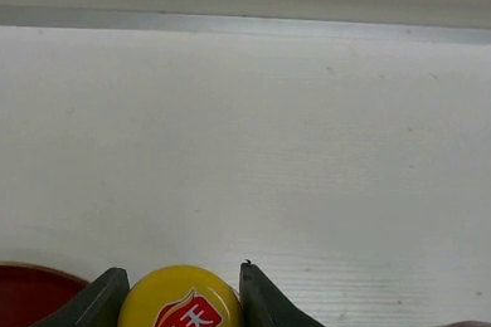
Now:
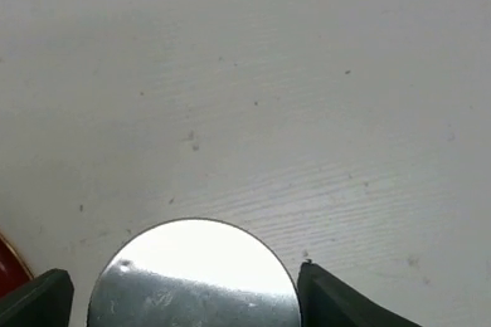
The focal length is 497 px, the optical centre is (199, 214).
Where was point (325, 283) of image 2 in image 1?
on the gripper
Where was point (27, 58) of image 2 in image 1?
[218, 215]
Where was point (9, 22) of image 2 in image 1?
[209, 179]
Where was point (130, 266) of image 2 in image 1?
moved
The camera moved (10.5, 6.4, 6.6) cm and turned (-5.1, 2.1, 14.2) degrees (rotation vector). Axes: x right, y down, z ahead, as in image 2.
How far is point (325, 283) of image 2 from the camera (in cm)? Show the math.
Match in image 1: it moves with the camera, so can't triangulate
Depth by eye ≈ 12.3 cm
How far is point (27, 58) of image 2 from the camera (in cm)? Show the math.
Match in image 1: (218, 215)
Lens distortion: small
Without the rotation = (218, 215) rotated by (5.1, -2.1, -14.2) degrees = (194, 169)
Parallax in x = 194 - 27 = 167 px
Pixels from centre = 194 - 199 = -5 px
Depth = (focal length × move right - pixels from centre × move ahead) / parallax = (497 × 10.5 - (-5) × 6.6) / 167 = (5218.5 - (-33)) / 167 = 5251.5 / 167 = 31.4 cm
